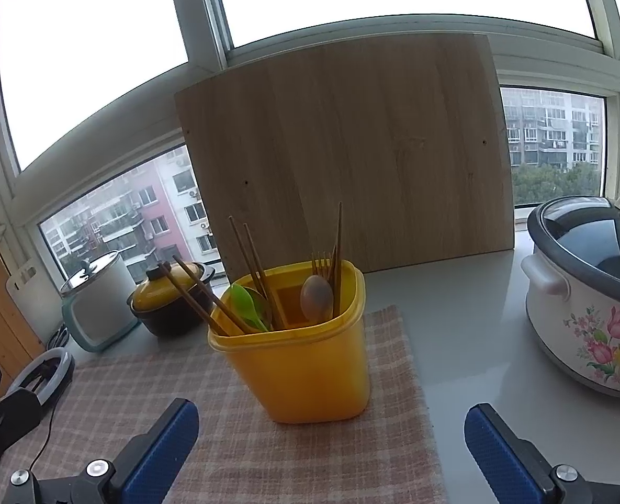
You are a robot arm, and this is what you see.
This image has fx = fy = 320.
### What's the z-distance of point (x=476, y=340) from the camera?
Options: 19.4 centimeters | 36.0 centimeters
36.0 centimeters

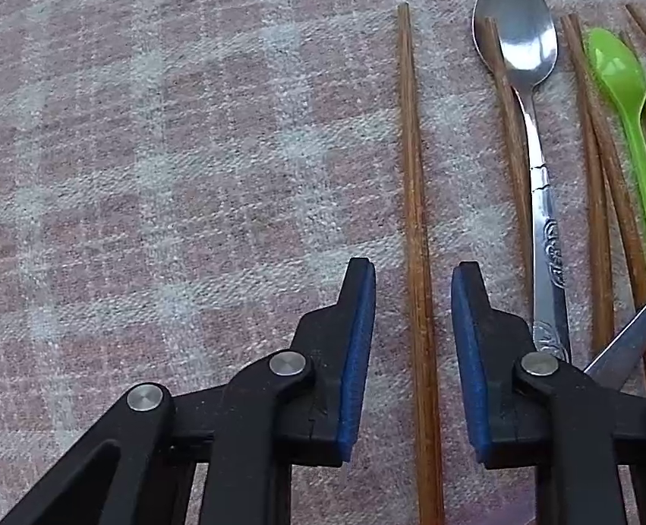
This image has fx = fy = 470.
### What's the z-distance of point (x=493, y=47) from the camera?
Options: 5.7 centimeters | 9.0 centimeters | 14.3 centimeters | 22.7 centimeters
14.3 centimeters

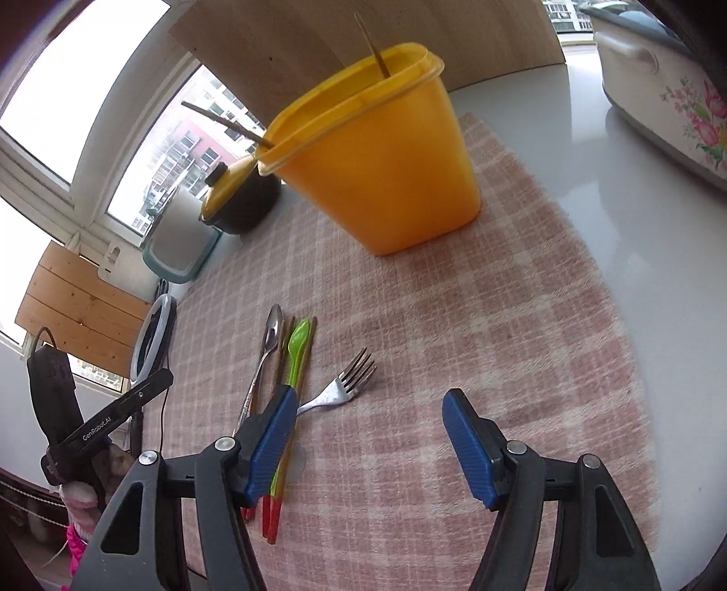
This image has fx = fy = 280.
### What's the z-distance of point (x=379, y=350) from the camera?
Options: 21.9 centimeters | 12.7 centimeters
21.9 centimeters

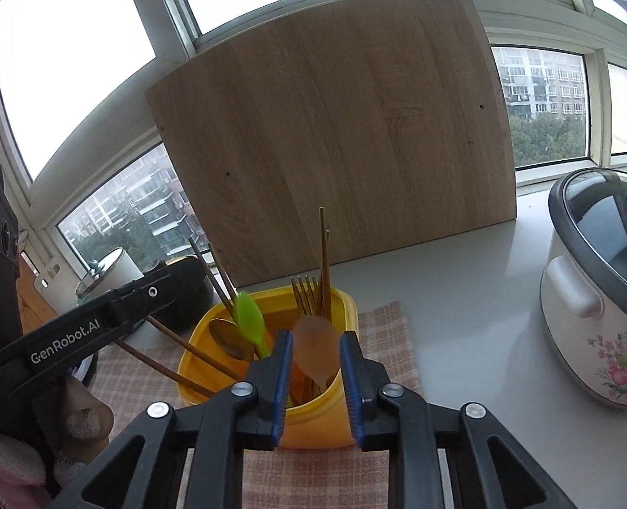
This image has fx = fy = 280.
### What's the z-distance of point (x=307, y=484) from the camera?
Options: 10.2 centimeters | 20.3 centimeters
20.3 centimeters

